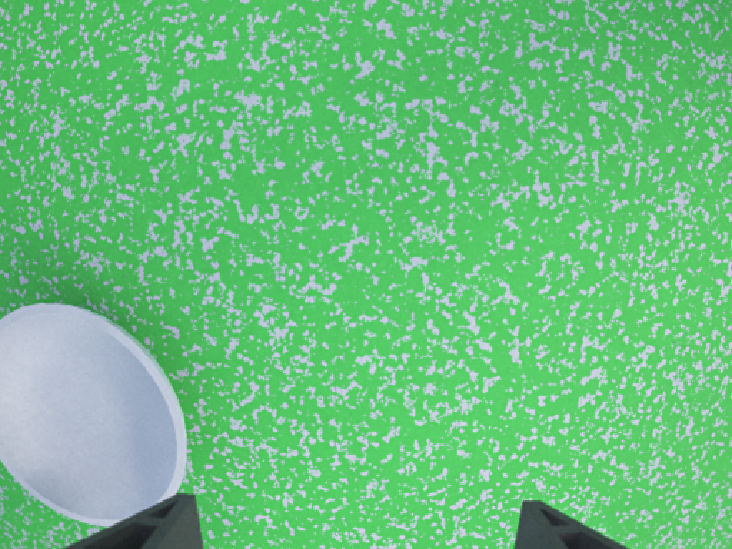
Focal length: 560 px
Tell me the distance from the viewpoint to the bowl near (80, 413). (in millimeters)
172
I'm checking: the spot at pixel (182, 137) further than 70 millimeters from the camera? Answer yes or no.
yes
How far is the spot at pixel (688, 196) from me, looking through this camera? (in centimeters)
15.5
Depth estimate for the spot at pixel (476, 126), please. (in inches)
6.0
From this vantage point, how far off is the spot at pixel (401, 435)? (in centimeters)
17.4
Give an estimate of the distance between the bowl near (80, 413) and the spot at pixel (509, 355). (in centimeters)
14.6
